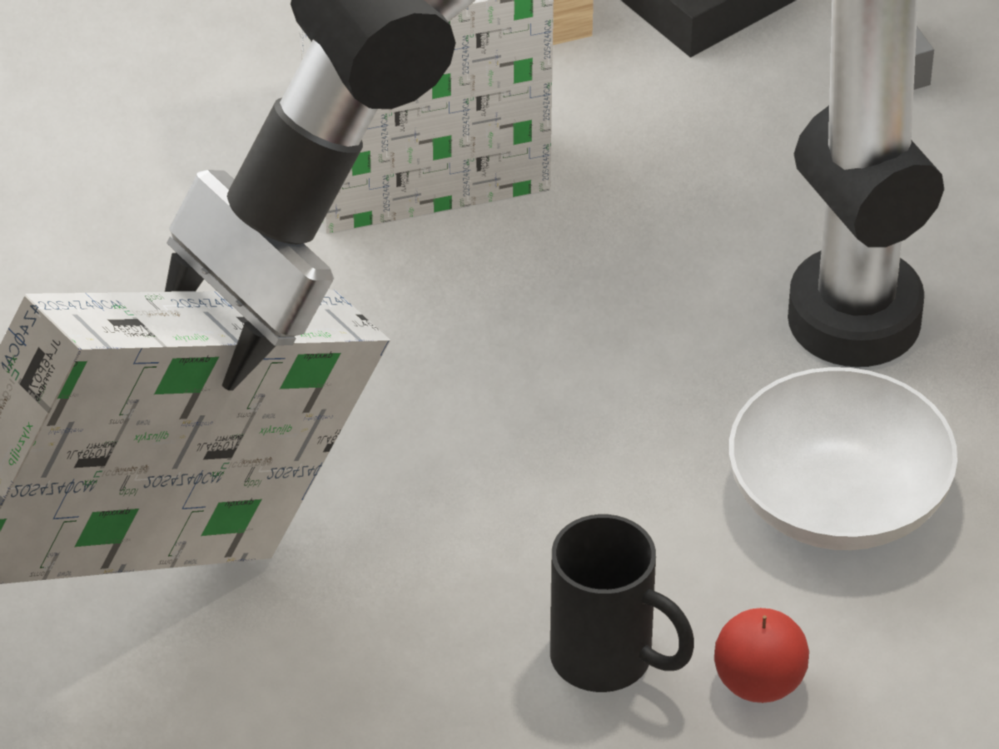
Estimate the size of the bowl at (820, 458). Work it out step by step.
True size ≈ 15.0 cm
Endpoints: (730, 458), (956, 458)
Apparent size = 956 - 730 = 226 px
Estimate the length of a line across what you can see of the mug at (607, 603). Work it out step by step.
True size ≈ 11.5 cm
Endpoints: (578, 519), (634, 682)
Apparent size = sqrt((634 - 578)^2 + (682 - 519)^2) = 172 px
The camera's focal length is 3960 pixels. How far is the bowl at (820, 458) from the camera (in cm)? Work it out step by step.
Depth = focal length * true size / apparent size = 3960 * 15.0 / 226 = 262.8 cm
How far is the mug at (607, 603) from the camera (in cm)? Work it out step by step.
Depth = focal length * true size / apparent size = 3960 * 11.5 / 172 = 264.8 cm
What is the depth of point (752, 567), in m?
2.62
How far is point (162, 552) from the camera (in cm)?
251.5
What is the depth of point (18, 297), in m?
2.79
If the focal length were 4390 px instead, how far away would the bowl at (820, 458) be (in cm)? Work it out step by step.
Depth = focal length * true size / apparent size = 4390 * 15.0 / 226 = 291.4 cm
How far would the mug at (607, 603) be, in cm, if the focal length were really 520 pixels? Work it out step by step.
Depth = focal length * true size / apparent size = 520 * 11.5 / 172 = 34.8 cm
